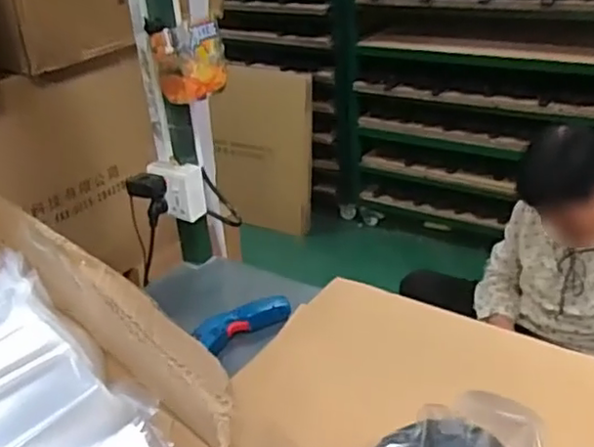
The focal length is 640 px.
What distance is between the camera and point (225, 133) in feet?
7.975

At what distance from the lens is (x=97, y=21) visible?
1.193 m

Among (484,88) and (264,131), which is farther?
(264,131)

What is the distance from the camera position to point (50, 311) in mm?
736

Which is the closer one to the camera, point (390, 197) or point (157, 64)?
point (157, 64)

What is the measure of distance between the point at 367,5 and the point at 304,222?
0.926 metres

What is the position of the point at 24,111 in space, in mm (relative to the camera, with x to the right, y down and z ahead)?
(-490, -201, 1144)

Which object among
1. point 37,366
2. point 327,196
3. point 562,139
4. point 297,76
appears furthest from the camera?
point 327,196

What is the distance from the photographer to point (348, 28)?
238.1cm

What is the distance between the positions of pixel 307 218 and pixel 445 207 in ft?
1.914

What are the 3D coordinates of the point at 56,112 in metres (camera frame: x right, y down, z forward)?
(-0.456, -0.209, 1.203)

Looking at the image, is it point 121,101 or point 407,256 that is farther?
point 407,256

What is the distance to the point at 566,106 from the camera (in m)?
2.091

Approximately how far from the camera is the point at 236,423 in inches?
24.81

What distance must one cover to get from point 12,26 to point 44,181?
0.310m

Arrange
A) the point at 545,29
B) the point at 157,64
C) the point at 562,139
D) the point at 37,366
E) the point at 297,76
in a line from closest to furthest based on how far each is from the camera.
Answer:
the point at 37,366, the point at 157,64, the point at 562,139, the point at 545,29, the point at 297,76

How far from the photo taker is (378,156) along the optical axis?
256.3 cm

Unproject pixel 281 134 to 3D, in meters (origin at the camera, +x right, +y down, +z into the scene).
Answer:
(-0.060, -0.354, 2.539)

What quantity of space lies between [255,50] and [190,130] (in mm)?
1491

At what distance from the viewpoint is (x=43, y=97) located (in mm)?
1164

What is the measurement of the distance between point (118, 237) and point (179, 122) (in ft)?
1.372

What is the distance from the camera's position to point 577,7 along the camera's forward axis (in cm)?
198.9

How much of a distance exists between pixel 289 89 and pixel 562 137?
4.433 ft
